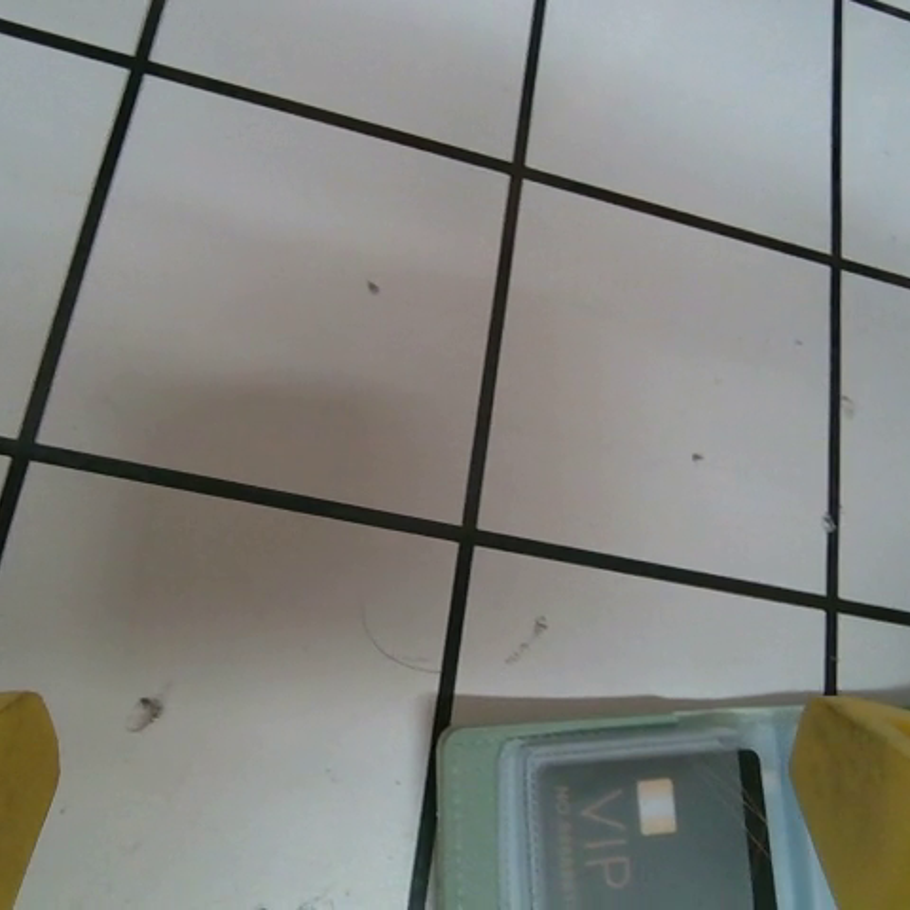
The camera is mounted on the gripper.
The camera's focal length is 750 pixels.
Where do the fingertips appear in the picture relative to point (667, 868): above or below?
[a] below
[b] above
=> b
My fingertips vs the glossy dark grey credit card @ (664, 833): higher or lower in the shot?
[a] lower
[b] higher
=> b
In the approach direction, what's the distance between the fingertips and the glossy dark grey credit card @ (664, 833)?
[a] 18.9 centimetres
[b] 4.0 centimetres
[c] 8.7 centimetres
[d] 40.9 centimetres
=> b
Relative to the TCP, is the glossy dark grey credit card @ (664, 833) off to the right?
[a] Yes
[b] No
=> a
